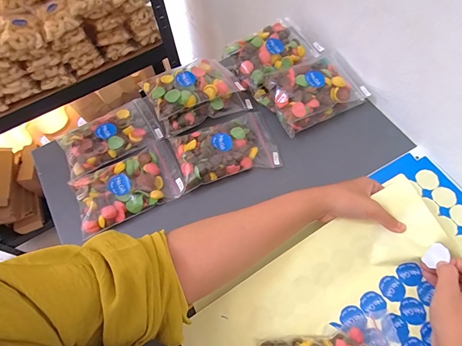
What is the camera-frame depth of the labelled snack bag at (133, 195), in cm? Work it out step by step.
Opposite edges: (79, 209), (178, 166)
Real span across the line of sight ≈ 15.2 cm
Apparent span = √((178 - 79)² + (209 - 166)²) = 108 px
Focal length ≈ 310 px
Depth = focal length × real span / apparent span = 310 × 15.2 / 108 = 43.6 cm
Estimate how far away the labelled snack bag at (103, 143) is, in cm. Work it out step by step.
Opposite edges: (66, 158), (155, 115)
Real span across the line of sight ≈ 15.3 cm
Apparent span = √((155 - 66)² + (158 - 115)²) = 99 px
Depth = focal length × real span / apparent span = 310 × 15.3 / 99 = 47.9 cm
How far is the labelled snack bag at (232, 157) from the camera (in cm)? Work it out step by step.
Opposite edges: (179, 164), (272, 137)
Real span across the line of sight ≈ 14.0 cm
Apparent span = √((272 - 179)² + (164 - 137)²) = 97 px
Depth = focal length × real span / apparent span = 310 × 14.0 / 97 = 44.7 cm
